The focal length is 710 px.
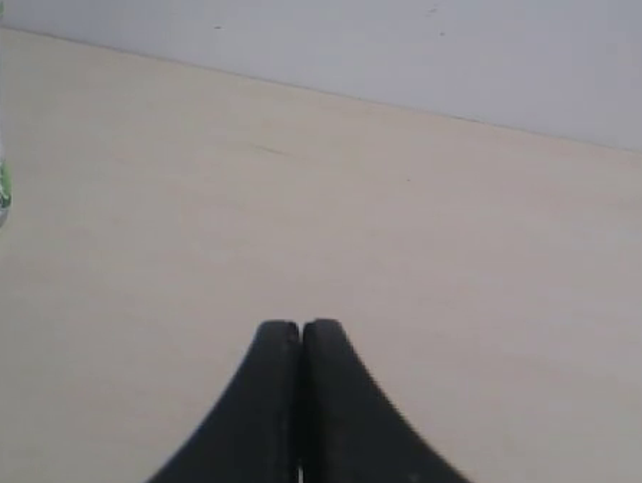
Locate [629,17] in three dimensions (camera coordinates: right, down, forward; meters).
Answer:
(0.262, -0.190, 0.602)

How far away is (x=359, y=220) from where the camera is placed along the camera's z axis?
0.491 m

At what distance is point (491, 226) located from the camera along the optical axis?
0.513 meters

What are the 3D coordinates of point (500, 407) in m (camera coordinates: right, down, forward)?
(0.092, 0.084, 0.380)

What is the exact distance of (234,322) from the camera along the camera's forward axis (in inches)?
15.44

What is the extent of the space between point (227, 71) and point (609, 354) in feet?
1.377

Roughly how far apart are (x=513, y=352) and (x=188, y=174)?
24.5 cm

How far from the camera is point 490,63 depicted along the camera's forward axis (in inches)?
25.19

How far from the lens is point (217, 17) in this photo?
0.639m

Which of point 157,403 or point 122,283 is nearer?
point 157,403

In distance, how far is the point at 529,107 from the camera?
66.2cm

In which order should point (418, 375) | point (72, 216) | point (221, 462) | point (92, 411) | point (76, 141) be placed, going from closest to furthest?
point (221, 462), point (92, 411), point (418, 375), point (72, 216), point (76, 141)

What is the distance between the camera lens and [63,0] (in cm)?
64.4

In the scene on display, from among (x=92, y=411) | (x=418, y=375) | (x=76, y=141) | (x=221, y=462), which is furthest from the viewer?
(x=76, y=141)

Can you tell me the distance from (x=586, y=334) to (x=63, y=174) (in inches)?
13.71

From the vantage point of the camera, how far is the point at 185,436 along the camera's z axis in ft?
1.085

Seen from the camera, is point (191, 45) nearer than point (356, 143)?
No

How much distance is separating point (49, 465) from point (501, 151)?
0.438 meters

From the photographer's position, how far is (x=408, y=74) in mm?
654

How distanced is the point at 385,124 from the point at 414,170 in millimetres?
73

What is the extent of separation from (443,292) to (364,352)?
7.9 cm

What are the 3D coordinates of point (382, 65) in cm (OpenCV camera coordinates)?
(5.8, -16.4, 65.1)

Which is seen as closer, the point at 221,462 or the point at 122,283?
the point at 221,462
